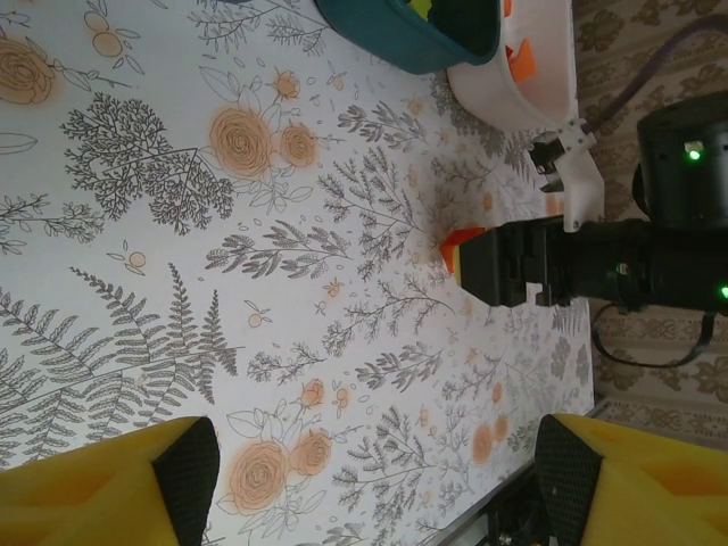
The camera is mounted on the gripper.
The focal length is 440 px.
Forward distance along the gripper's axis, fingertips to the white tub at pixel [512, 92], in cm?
34.2 centimetres.
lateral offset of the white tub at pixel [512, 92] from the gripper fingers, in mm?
Right: 122 millimetres.
